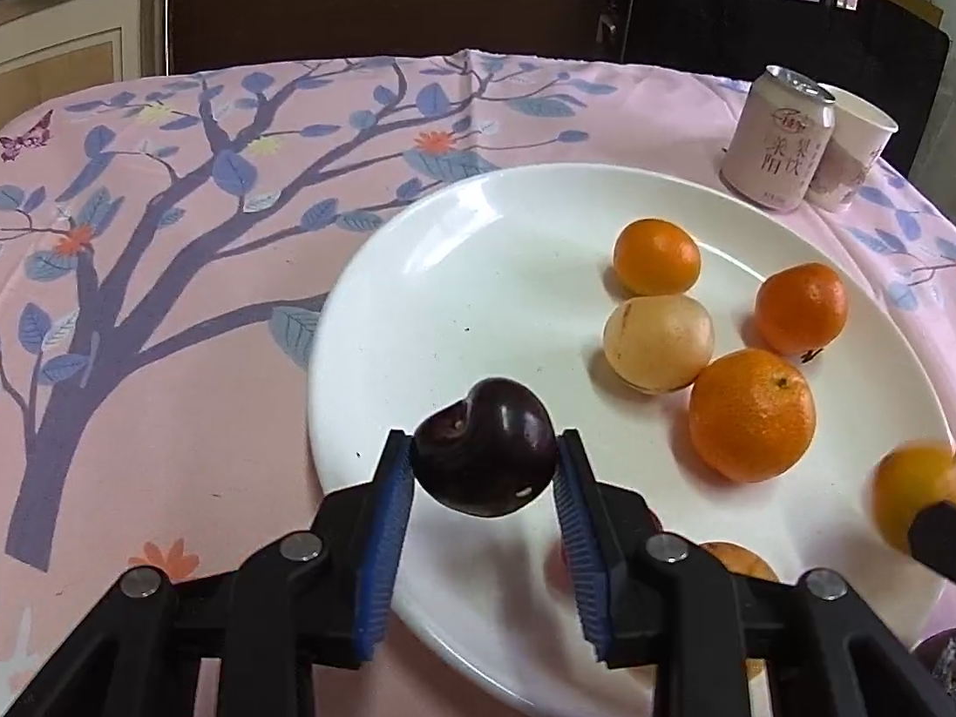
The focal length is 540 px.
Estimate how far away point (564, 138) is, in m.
0.347
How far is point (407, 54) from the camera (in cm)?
92.6
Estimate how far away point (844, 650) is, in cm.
4.9
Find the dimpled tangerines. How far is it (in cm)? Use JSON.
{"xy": [752, 426], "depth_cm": 15.2}
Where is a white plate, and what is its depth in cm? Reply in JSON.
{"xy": [456, 230], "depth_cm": 22.8}
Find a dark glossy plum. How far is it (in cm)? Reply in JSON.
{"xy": [486, 458], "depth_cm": 10.6}
